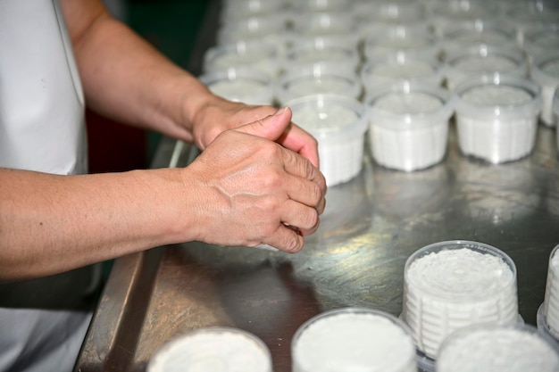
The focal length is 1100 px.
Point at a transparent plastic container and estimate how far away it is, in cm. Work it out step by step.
Location: (456, 292)
Endpoints: (406, 323), (510, 258)
Span in pixels = sqrt((510 - 406)^2 + (323 - 258)^2) = 123 px
Actual span: about 9.5 cm
Depth = focal length * actual span / span in pixels = 1100 * 9.5 / 123 = 85.0 cm
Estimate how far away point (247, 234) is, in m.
0.92
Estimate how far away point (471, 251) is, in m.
0.89
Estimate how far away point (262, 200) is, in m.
0.91
